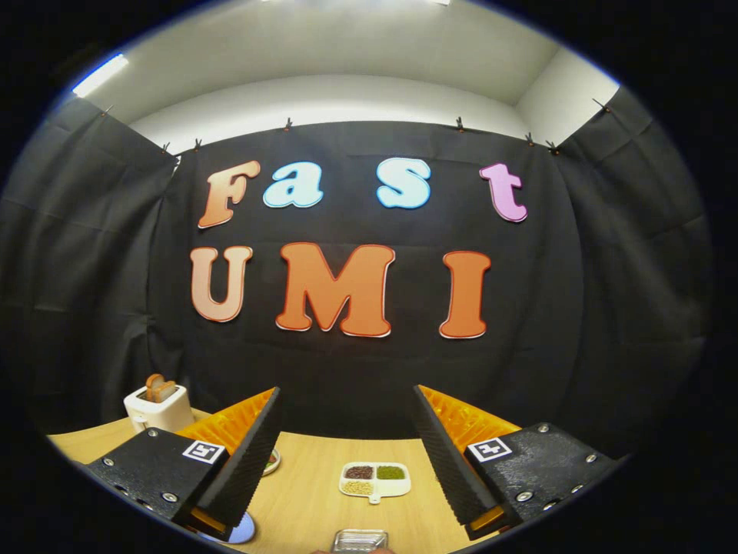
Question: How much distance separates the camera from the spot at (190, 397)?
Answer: Roughly 0.752 m.

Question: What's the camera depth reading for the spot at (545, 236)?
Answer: Roughly 0.692 m.

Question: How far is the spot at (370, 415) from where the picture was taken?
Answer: Roughly 0.664 m.

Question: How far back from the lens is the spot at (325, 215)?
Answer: Roughly 0.722 m.

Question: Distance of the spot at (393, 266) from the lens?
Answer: Roughly 0.698 m.

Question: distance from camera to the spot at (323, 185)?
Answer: Roughly 0.734 m.

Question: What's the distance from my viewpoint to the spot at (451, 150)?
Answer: Roughly 0.735 m.

